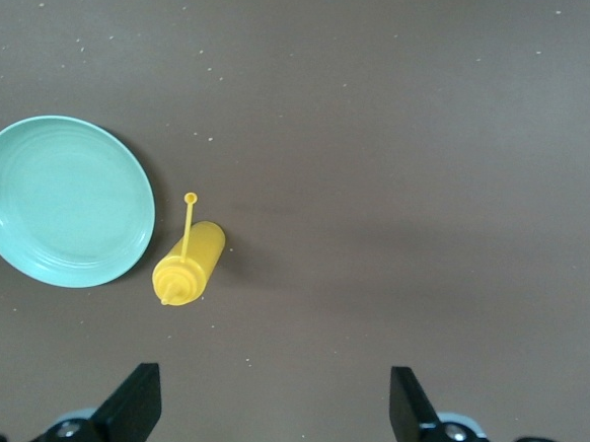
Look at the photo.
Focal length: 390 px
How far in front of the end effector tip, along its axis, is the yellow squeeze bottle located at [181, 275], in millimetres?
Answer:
181 mm
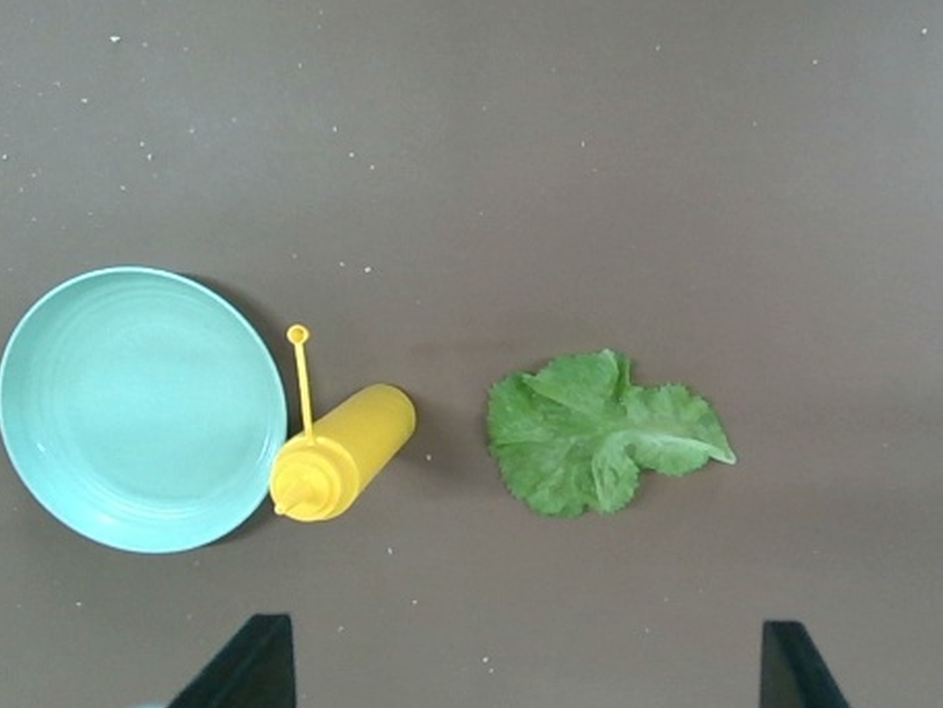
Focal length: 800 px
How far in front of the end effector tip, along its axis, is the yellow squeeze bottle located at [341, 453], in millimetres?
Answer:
255 mm
